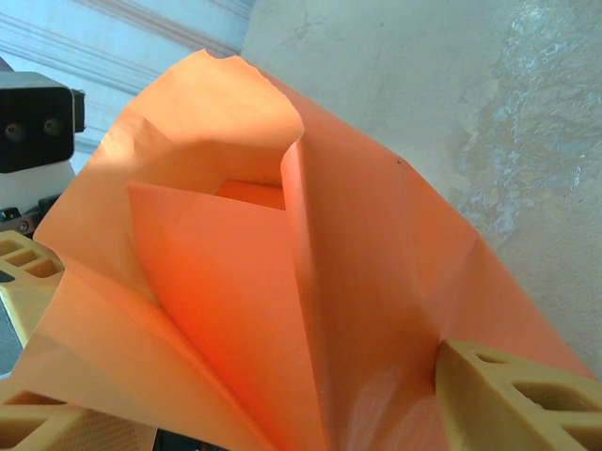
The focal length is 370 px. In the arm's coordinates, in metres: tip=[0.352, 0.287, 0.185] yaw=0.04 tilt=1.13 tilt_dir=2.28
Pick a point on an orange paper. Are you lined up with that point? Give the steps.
Orange paper: at (316, 279)
Going straight down, the gripper lands at: (566, 352)
Gap right in the picture ≈ 0.024 m (measured in the arm's xy plane; from this camera angle, the point appears left of the landing spot)
Gap up in the picture ≈ 0.014 m
Picture right, in the arm's axes = (cos(yaw), sin(yaw)) = (cos(0.04), sin(0.04)) = (0.999, 0.040)
Picture up, in the arm's axes = (-sin(yaw), cos(yaw)) = (-0.040, 0.999)
Move = gap right × picture right + gap up × picture up = 0.024 × (0.999, 0.040) + 0.014 × (-0.040, 0.999) = (0.023, 0.015) m
New position = tip + move = (0.352, 0.287) + (0.023, 0.015) = (0.375, 0.302) m
Length of the move = √(0.023² + 0.015²) = 0.027 m
Lined up (within 0.02 m)? 0.027 ≥ 0.02, so no
